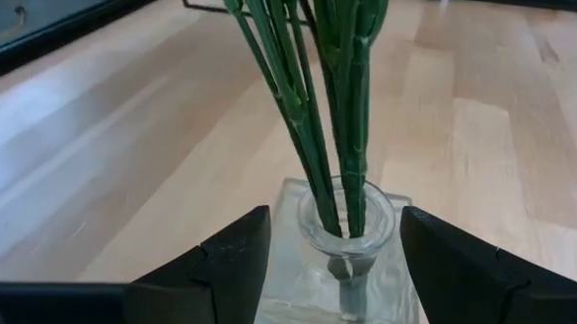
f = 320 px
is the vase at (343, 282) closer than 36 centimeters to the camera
Yes.
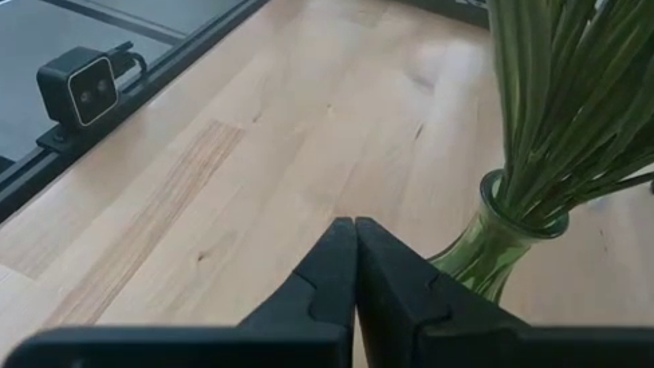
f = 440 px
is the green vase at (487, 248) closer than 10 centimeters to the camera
No.
